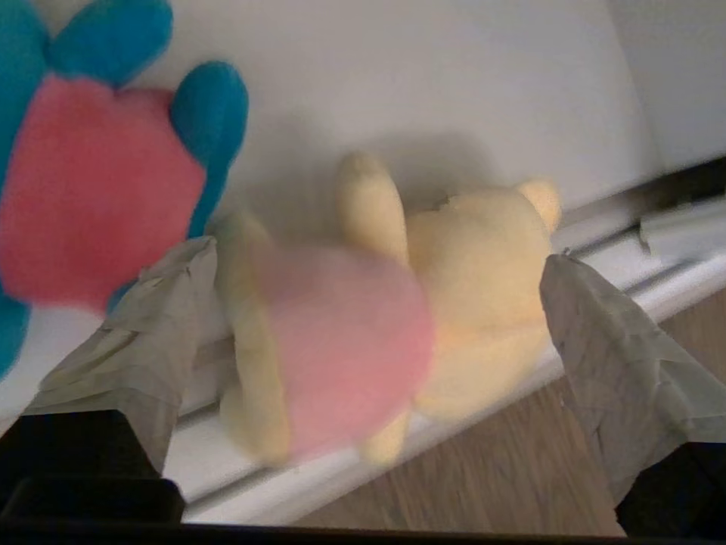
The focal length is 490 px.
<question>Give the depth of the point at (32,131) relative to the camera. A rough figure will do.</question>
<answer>The point at (32,131) sits about 146 mm away.</answer>
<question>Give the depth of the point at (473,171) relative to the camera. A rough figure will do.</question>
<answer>The point at (473,171) sits about 302 mm away.</answer>
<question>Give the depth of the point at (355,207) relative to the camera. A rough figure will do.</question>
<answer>The point at (355,207) sits about 206 mm away.</answer>
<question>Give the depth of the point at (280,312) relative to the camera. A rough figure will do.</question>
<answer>The point at (280,312) sits about 174 mm away.</answer>
